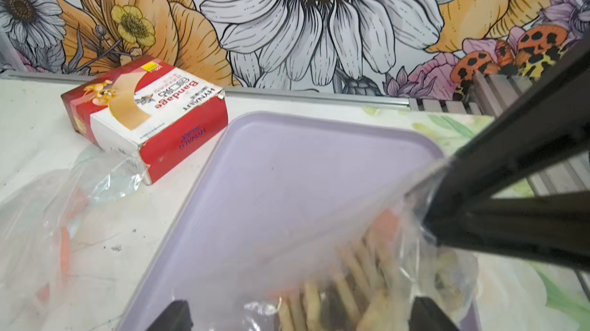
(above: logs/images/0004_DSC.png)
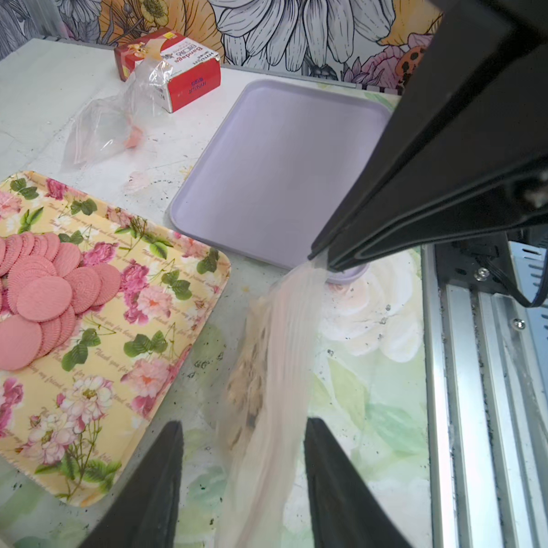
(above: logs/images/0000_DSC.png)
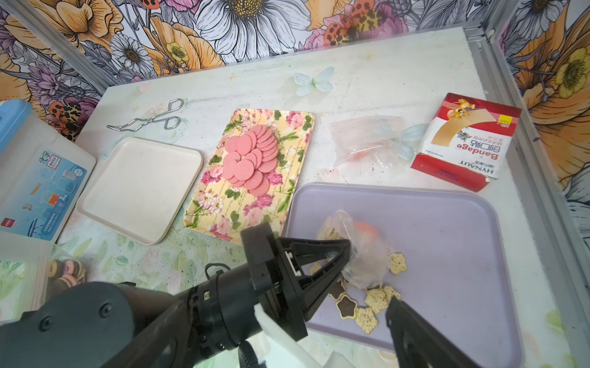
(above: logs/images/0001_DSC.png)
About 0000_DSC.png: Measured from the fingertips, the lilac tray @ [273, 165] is 348 mm away.
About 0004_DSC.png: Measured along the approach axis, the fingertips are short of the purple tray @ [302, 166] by 209 mm.
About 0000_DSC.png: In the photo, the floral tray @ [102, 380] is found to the left of the gripper.
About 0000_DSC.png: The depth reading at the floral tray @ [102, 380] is 256 mm.
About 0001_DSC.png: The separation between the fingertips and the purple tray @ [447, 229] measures 325 mm.
